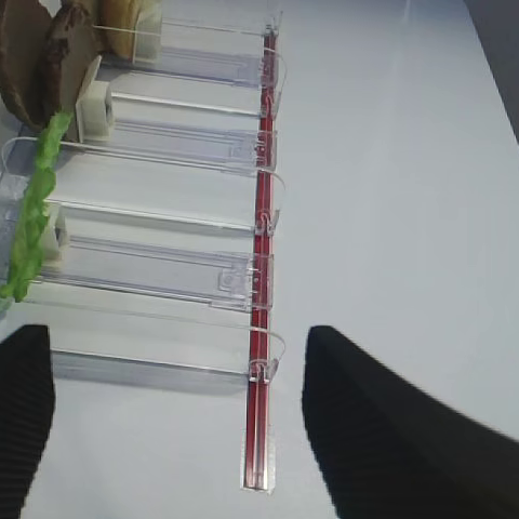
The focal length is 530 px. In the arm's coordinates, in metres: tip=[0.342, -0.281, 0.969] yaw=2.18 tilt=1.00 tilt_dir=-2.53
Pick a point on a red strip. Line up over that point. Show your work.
Red strip: at (257, 391)
Spot straight below the gripper: (175, 495)
Offset right in the image ≈ 0.045 m
Offset up in the image ≈ 0.053 m
Image right, in the arm's axes = (cos(yaw), sin(yaw)) = (cos(2.18), sin(2.18)) = (-0.572, 0.820)
Image up, in the arm's axes = (-sin(yaw), cos(yaw)) = (-0.820, -0.572)
Move = offset right × image right + offset up × image up = 0.045 × (-0.572, 0.820) + 0.053 × (-0.820, -0.572) = (-0.069, 0.007) m
Goal = tip + move = (0.342, -0.281) + (-0.069, 0.007) = (0.273, -0.274) m
Distance to move = √((-0.069)² + 0.007²) = 0.069 m
Already lined up (within 0.02 m)? 0.069 ≥ 0.02, so no
